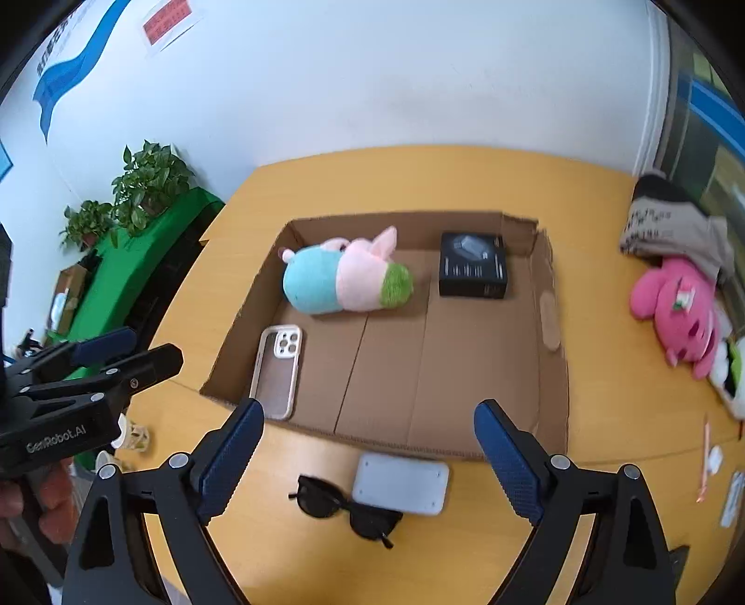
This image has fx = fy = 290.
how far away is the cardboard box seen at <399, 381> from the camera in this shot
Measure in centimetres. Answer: 37.2 centimetres
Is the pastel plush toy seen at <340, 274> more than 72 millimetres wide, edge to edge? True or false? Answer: true
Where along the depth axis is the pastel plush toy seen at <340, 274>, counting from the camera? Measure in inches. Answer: 14.9 inches
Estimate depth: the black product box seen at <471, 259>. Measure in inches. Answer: 15.2 inches
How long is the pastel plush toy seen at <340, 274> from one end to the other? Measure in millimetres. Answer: 171 millimetres
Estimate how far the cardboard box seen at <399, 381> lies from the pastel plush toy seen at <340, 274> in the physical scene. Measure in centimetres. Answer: 16.3 centimetres
